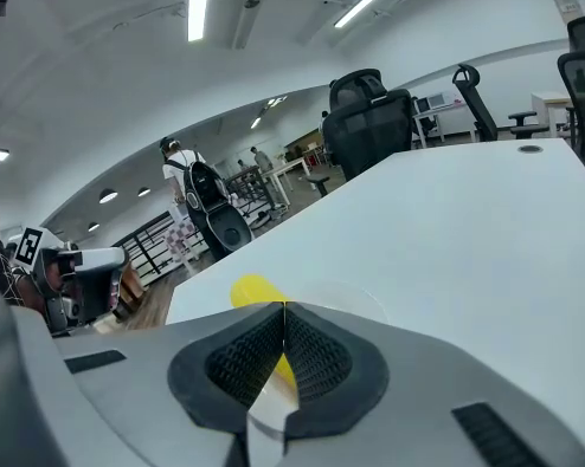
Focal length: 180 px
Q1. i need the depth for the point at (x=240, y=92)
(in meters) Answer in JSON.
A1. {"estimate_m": 2.824}

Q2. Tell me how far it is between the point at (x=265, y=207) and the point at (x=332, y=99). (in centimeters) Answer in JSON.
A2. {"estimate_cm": 311.5}

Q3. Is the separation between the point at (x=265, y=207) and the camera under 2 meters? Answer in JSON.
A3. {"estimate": false}

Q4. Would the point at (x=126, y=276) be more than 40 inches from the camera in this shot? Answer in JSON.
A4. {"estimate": true}

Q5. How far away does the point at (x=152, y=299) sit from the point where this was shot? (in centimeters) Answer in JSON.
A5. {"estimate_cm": 226.2}

